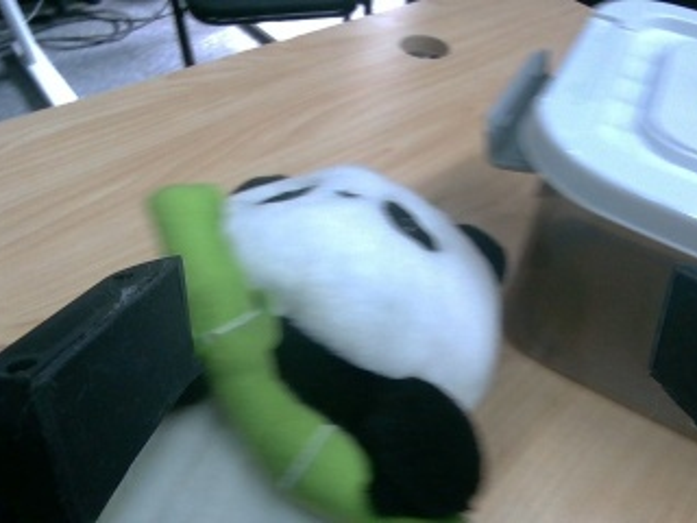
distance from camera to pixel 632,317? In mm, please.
The camera sees pixel 632,317 at a depth of 195 mm.
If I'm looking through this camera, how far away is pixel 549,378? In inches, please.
Pixel 549,378 appears at a camera distance of 10 in.
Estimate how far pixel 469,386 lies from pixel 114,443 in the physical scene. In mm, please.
The direct distance between pixel 114,443 and pixel 469,386 works out to 117 mm.
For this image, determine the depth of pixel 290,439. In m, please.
Seen from the camera, pixel 290,439 lies at a depth of 0.12 m.
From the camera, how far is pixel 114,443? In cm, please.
The z-distance from the camera to pixel 114,443 is 7 cm.
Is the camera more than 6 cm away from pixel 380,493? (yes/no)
Yes
